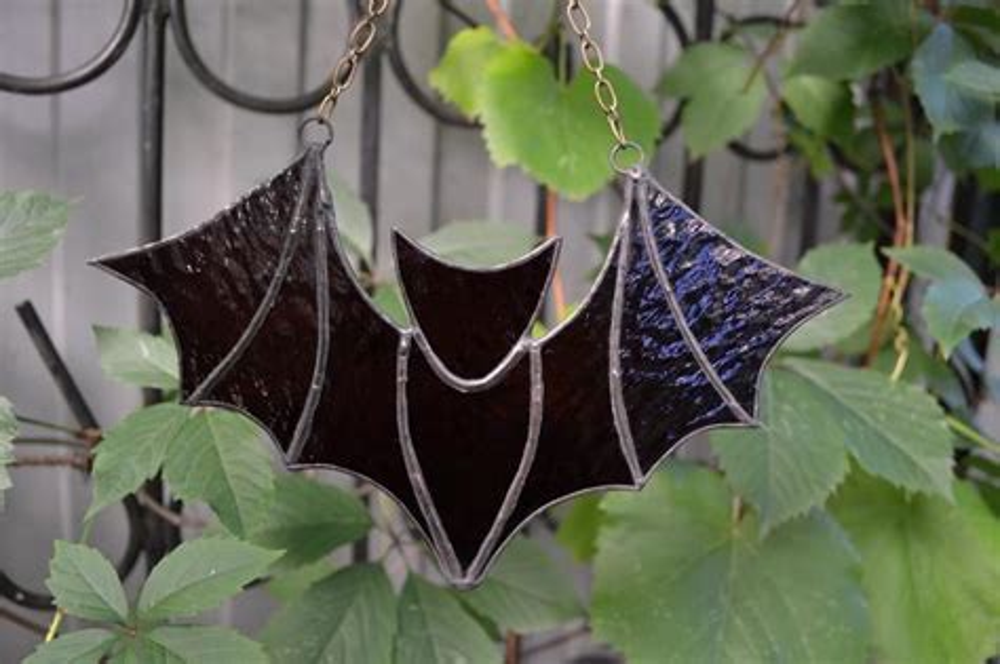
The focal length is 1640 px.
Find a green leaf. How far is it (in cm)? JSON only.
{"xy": [558, 121], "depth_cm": 68.5}
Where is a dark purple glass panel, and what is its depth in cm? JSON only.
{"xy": [659, 365], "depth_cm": 50.9}
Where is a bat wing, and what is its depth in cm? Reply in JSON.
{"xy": [281, 327], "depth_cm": 51.3}
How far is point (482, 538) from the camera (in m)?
0.513
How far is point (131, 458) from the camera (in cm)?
57.1
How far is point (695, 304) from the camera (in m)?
0.506
